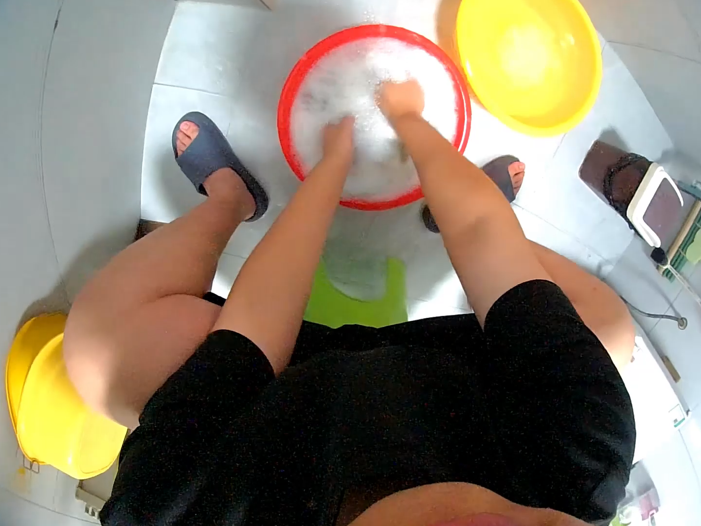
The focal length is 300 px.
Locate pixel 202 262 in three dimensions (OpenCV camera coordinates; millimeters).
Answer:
(-196, -1, 364)

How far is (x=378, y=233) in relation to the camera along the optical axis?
30.51 inches

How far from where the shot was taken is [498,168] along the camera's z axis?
2.129ft

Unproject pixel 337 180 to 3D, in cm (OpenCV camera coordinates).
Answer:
(-1.9, -12.3, 43.6)

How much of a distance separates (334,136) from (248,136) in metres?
0.222

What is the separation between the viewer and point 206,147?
54.1cm

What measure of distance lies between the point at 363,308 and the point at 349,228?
0.219 m

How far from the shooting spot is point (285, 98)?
1.514 feet

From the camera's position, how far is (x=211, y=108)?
1.701ft

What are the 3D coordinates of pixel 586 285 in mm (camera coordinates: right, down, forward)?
(336, 34, 332)

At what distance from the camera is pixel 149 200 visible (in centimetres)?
61.3

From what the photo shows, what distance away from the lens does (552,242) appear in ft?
2.716

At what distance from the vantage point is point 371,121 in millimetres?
512

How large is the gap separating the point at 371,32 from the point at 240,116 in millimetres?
314

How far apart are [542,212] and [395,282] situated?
51.2cm

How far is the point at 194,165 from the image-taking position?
54.9 centimetres
